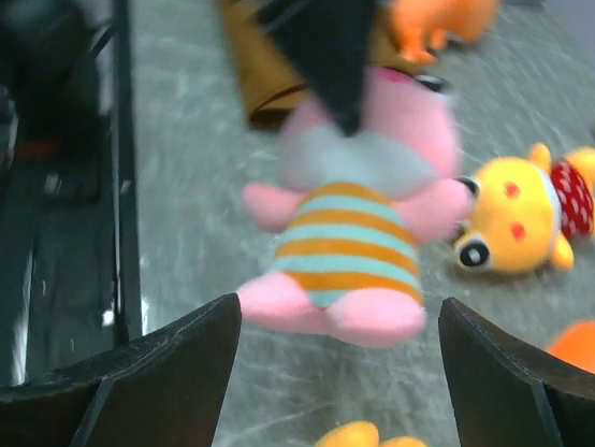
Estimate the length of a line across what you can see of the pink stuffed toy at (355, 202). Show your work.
Actual size ≈ 15.3 cm
Opposite edges: (331, 335), (381, 68)
Size in the image = √((381 - 331)² + (335 - 68)²) = 272 px
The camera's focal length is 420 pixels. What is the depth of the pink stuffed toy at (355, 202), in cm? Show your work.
Distance from the camera = focal length × actual size / size in the image = 420 × 15.3 / 272 = 23.6 cm
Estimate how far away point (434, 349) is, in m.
0.400
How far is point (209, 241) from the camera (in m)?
0.402
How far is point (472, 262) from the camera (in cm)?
41.9
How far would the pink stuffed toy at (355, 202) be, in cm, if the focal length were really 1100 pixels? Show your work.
Distance from the camera = focal length × actual size / size in the image = 1100 × 15.3 / 272 = 61.9 cm
